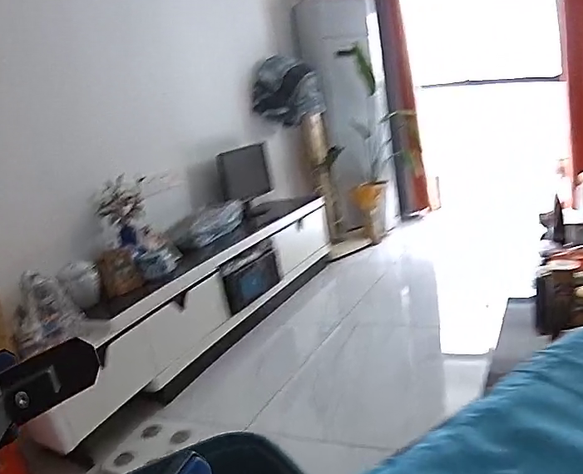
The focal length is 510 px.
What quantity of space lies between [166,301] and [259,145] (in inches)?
58.45

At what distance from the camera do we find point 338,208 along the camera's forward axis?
3727 mm

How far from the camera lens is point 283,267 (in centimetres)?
283.8

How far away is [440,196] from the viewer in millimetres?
4135

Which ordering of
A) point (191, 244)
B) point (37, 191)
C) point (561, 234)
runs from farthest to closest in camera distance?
point (191, 244) > point (37, 191) > point (561, 234)

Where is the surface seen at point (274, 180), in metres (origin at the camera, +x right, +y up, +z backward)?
(-0.125, 0.378, -3.454)

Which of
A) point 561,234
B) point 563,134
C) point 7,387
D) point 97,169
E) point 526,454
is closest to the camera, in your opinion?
point 7,387

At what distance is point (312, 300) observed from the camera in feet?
9.060

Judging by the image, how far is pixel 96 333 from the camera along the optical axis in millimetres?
1756

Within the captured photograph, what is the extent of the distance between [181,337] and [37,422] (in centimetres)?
75.1

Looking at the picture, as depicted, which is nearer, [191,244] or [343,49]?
[191,244]

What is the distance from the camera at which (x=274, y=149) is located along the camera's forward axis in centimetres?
348.9

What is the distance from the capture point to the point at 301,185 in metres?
3.701

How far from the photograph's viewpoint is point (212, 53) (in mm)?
2942

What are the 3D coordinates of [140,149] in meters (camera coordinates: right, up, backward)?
(-0.761, 0.443, -2.445)

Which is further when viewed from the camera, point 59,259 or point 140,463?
point 59,259

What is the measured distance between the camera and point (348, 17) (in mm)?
3518

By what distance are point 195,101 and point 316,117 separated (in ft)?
3.310

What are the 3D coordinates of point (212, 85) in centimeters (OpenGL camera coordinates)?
(-49.7, 89.9, -294.0)

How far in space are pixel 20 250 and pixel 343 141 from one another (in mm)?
2454

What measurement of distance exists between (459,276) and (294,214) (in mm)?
1012

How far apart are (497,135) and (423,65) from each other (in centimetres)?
82.9

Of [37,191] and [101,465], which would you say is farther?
[37,191]
